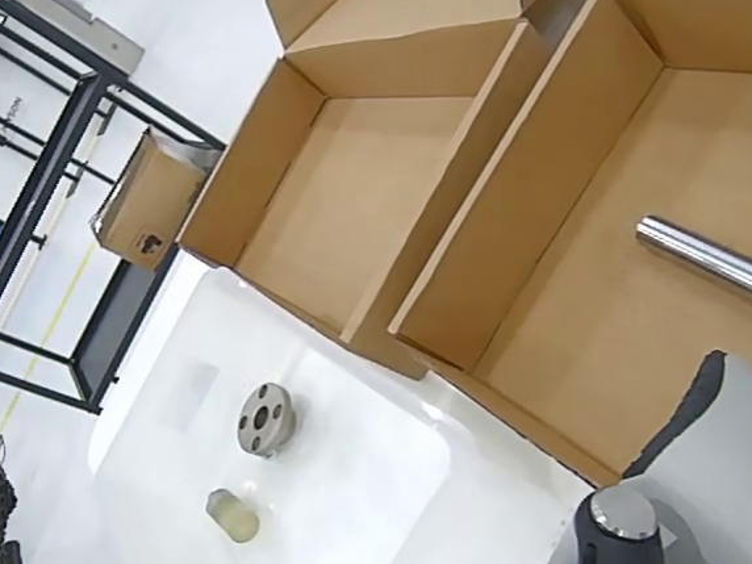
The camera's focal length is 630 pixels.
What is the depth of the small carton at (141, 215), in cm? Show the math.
Physical span ≈ 31.3 cm
Edges: (119, 257), (183, 141)
Apparent span = √((183 − 119)² + (257 − 141)²) = 132 px
Distance = focal length × physical span ÷ apparent span = 630 × 31.3 ÷ 132 = 149.4 cm
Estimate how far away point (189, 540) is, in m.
0.525
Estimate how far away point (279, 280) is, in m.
0.560
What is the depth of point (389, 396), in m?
0.415
